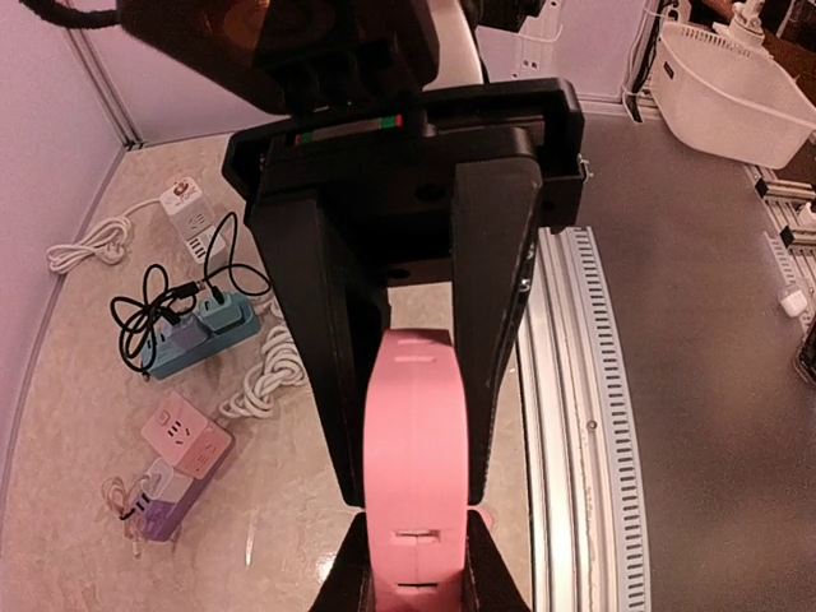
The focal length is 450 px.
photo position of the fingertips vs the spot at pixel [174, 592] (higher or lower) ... higher
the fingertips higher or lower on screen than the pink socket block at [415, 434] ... lower
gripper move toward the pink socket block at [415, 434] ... 0.0 cm to the left, then 3.5 cm up, then 0.5 cm back
